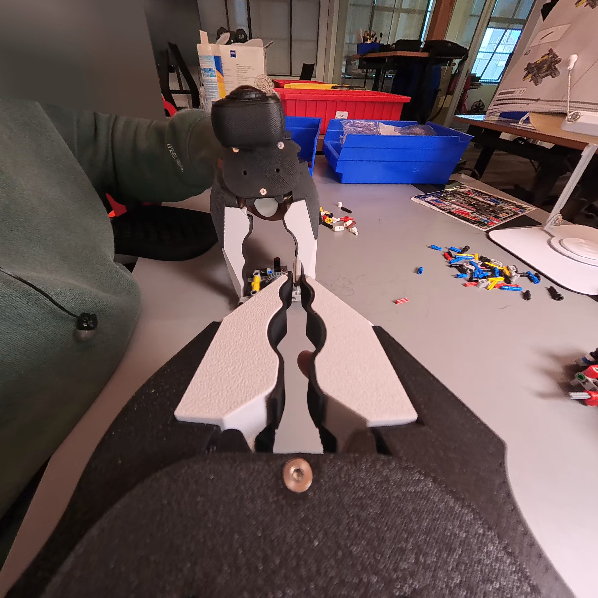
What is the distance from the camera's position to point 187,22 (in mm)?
4412

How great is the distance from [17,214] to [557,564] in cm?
40.3

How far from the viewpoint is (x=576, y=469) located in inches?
6.88

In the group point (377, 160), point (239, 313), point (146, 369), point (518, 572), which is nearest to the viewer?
point (518, 572)

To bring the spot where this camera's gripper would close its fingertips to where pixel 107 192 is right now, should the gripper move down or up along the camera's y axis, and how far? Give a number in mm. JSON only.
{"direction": "up", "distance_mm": 136}

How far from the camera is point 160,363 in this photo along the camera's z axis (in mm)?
226

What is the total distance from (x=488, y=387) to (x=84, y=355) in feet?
1.095

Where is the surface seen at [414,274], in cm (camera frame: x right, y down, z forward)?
(15.5, -3.3, 33.8)

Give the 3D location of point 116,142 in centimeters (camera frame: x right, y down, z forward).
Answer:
(-22.9, -19.6, 31.4)

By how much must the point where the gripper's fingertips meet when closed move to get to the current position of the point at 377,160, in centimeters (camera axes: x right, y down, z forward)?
(17.5, -29.5, 40.9)

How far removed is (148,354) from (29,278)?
0.101 m

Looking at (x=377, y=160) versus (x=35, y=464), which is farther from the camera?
(x=377, y=160)

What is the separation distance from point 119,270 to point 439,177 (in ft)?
2.224

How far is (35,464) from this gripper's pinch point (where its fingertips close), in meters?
0.206

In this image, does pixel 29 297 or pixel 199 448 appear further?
pixel 29 297

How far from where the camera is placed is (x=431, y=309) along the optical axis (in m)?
0.290

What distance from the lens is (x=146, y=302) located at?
282 mm

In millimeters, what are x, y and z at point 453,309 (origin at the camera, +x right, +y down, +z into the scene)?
(179, 12, 291)

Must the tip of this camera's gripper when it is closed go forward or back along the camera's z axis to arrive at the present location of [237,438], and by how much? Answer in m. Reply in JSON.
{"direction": "back", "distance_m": 0.094}

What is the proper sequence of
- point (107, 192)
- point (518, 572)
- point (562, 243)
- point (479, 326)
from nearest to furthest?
point (518, 572), point (479, 326), point (107, 192), point (562, 243)

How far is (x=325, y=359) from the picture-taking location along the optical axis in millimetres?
80

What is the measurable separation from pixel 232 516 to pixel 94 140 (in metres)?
0.427

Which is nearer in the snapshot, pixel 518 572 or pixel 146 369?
pixel 518 572

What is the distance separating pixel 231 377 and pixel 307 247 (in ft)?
0.660

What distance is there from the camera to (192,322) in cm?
26.3

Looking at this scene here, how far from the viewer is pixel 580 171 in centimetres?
37.0

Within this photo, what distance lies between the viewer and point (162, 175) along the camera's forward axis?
328mm
